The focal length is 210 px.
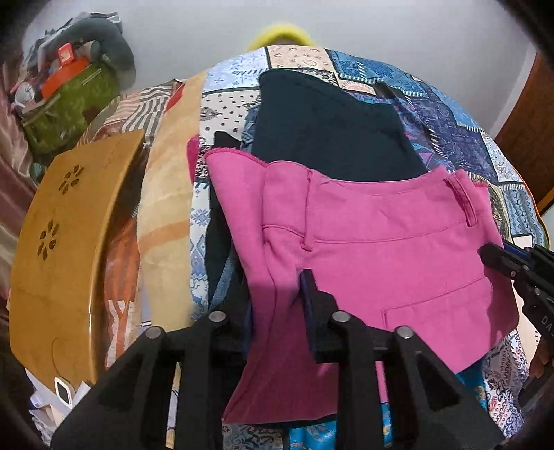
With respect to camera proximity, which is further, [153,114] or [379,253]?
[153,114]

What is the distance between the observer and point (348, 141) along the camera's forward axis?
0.186 m

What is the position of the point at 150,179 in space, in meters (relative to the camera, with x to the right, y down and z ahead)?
(-0.178, -0.061, 0.256)

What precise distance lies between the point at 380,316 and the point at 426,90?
56.2 cm

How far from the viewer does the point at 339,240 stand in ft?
0.432

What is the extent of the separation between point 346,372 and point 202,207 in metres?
0.212

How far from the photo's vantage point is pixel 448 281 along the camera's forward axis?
115mm

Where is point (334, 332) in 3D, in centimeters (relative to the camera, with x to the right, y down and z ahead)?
(2.2, 4.1, 7.2)

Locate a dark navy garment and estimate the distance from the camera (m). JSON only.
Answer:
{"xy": [329, 132], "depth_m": 0.180}

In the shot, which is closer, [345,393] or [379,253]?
[345,393]

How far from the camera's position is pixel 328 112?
0.181m

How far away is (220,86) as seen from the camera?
311 mm

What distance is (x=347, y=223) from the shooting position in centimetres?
13.7

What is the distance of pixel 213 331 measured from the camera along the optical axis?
2.69 inches

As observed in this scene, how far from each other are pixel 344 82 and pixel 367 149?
0.836ft

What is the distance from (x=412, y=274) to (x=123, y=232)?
1.220 feet

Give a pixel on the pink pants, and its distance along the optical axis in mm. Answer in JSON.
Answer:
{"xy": [381, 256], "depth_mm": 130}

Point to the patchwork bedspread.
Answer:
(467,138)

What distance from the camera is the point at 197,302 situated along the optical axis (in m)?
0.180

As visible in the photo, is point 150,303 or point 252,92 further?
point 252,92

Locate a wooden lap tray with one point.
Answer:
(66,249)
